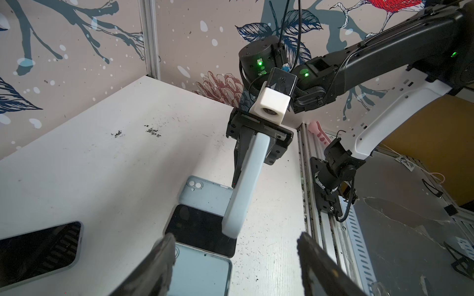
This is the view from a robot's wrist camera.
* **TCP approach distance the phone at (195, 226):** 0.18 m
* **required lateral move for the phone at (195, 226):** Left
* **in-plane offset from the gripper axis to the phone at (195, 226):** 0.08 m left; 0.22 m down
